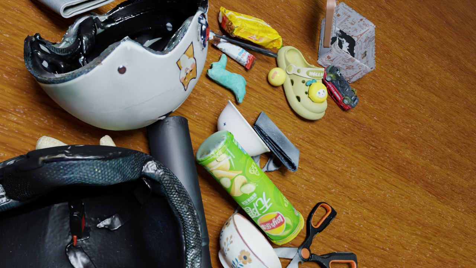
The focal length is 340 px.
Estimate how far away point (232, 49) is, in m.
0.711
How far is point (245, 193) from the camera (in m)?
0.534
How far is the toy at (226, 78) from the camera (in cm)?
68.8
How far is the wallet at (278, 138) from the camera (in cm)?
67.4
